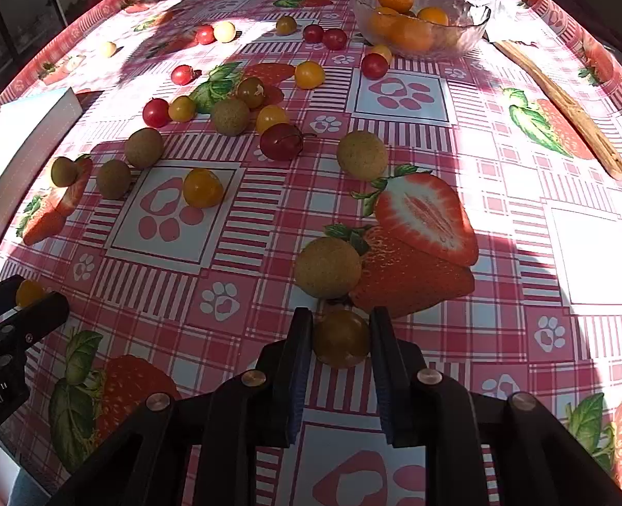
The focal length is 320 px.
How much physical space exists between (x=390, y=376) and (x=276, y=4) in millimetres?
447

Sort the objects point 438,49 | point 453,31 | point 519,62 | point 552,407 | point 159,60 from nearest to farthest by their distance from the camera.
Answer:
point 552,407 → point 453,31 → point 438,49 → point 519,62 → point 159,60

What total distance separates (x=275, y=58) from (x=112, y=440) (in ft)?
0.93

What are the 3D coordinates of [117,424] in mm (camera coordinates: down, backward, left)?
(79, -111, 91)

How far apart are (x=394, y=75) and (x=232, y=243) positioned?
182mm

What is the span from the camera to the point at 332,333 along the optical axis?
4.45 inches

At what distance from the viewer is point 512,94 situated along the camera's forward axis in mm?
200

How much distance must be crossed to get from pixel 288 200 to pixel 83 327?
133 millimetres

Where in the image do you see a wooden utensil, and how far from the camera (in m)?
(572, 108), 0.179 m

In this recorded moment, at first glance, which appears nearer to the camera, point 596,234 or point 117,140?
point 596,234

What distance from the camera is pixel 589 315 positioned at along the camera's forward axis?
11.4 cm

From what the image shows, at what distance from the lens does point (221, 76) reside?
23.3cm

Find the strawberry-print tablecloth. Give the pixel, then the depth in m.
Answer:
(517, 247), 0.137 m

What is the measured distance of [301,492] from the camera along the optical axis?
0.316 ft

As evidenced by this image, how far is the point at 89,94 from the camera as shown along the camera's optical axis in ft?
0.86

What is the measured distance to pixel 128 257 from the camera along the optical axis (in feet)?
0.50

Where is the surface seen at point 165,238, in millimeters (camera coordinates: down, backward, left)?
(-7, -157, 78)

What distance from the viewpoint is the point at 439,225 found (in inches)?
5.78

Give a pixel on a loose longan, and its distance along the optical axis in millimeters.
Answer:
(329, 268), 120 millimeters

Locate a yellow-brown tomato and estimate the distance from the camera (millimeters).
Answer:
[342,338], 112 millimeters

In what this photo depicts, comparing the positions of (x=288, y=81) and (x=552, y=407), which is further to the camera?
(x=288, y=81)
